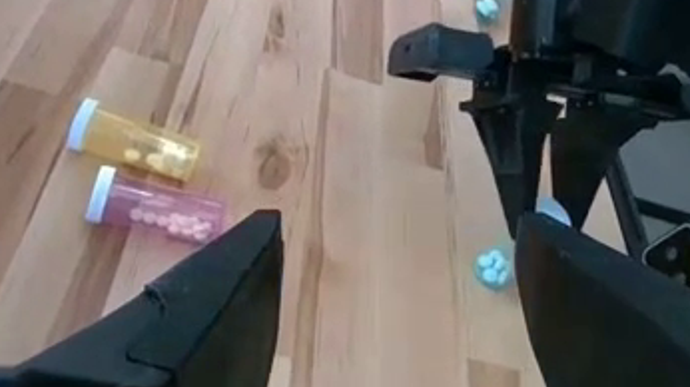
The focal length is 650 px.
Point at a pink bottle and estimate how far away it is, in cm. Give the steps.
Location: (130, 204)
Edges: (92, 192), (223, 219)
Apparent size = √((223 - 92)² + (219 - 192)²) = 134 px
Real size ≈ 6.5 cm
Distance = focal length × real size / apparent size = 650 × 6.5 / 134 = 31.5 cm
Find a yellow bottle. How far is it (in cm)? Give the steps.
Location: (134, 144)
Edges: (75, 121), (192, 170)
Apparent size = √((192 - 75)² + (170 - 121)²) = 127 px
Real size ≈ 6.4 cm
Distance = focal length × real size / apparent size = 650 × 6.4 / 127 = 32.8 cm
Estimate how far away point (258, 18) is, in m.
0.458
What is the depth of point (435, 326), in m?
0.347
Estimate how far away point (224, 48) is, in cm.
42.5
